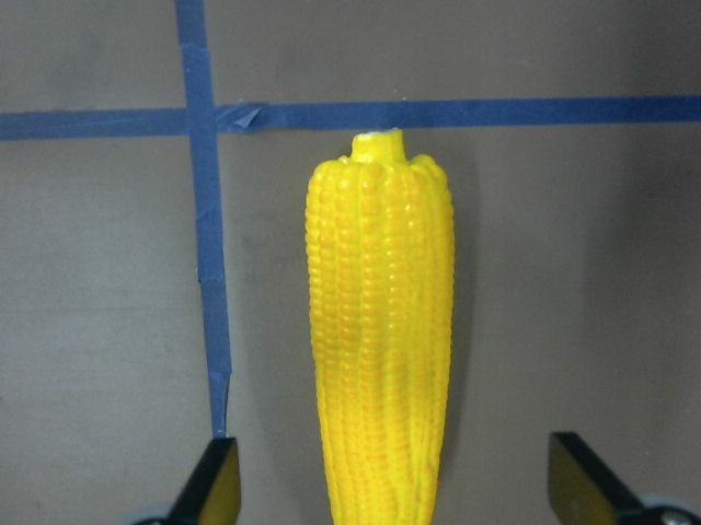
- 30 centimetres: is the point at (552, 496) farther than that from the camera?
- nope
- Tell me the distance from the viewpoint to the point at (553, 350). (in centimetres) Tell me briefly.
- The range from the camera to the point at (553, 350) is 22.1 centimetres.
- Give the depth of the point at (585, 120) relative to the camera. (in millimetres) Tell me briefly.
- Measured from the camera, the point at (585, 120) is 199 millimetres away.
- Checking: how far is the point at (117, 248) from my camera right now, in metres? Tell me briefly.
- From the lens, the point at (117, 248) is about 0.201 metres away.
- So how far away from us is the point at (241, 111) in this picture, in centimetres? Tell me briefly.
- The range from the camera to the point at (241, 111) is 19.2 centimetres.
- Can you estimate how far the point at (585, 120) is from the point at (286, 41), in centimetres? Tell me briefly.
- distance from the point at (286, 41) to the point at (585, 120) is roughly 11.9 centimetres
